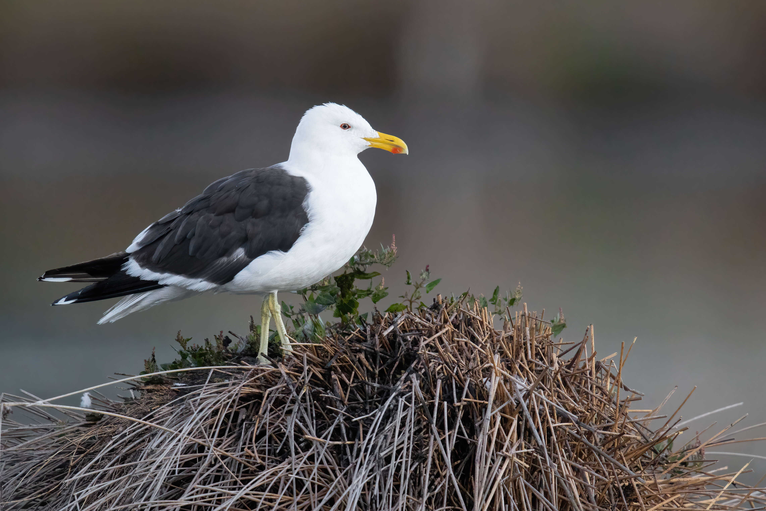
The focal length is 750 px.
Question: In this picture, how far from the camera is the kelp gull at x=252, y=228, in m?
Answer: 0.979

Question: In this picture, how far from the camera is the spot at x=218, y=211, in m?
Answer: 0.994

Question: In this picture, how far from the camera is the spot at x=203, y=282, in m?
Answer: 0.976

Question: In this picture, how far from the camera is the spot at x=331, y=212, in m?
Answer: 0.975

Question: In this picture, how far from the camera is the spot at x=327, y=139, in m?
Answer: 1.046

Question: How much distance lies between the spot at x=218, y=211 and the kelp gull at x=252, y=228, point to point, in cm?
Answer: 5.5

